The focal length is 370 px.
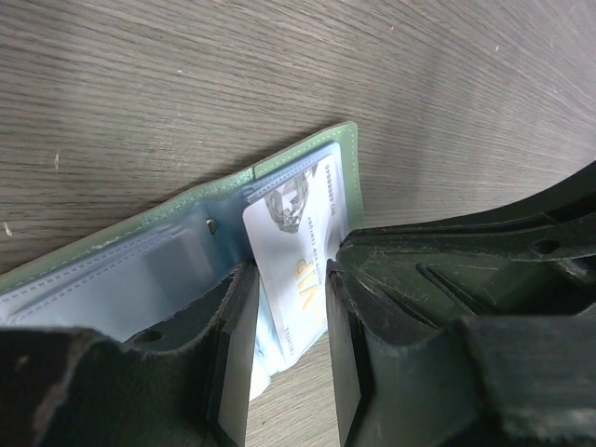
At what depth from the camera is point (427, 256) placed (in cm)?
15.0

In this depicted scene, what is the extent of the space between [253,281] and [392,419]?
8.0cm

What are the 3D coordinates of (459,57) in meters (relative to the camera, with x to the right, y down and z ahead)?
(0.095, -0.100, 0.214)

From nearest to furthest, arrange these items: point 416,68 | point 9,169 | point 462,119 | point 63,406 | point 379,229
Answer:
point 63,406
point 9,169
point 379,229
point 416,68
point 462,119

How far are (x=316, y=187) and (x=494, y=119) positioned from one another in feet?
0.612

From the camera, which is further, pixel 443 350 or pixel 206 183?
pixel 206 183

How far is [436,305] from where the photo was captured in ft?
0.522

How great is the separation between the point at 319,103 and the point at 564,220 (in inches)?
4.32

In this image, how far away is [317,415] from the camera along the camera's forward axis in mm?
224

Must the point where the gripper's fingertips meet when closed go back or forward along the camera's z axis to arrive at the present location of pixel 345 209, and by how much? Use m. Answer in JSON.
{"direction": "forward", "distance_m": 0.028}

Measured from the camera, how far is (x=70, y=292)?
10.8 cm

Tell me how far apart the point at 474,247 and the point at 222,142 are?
0.105 meters

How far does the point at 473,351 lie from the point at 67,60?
0.114 m

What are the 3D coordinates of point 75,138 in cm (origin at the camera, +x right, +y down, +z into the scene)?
(-6.3, -2.5, 10.3)

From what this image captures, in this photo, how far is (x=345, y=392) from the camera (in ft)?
0.305

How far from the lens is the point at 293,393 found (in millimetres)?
203

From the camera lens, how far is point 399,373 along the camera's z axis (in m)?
0.050

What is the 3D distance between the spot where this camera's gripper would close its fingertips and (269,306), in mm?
19

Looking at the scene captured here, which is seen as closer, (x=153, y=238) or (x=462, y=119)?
(x=153, y=238)

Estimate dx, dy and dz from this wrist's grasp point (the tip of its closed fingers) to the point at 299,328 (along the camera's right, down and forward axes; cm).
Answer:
(0.4, 3.0, 2.3)

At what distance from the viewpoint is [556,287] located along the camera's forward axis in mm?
138

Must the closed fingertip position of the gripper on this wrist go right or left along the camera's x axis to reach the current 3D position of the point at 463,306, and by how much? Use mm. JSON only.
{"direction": "right", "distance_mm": 73}

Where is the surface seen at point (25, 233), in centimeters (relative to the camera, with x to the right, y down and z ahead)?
(-7.6, 0.2, 10.1)

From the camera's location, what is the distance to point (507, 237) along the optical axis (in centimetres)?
14.0

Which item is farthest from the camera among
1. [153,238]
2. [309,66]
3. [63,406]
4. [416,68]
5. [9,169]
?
[416,68]

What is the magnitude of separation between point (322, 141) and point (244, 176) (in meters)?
0.041

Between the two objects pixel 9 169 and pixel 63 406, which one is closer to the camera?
pixel 63 406
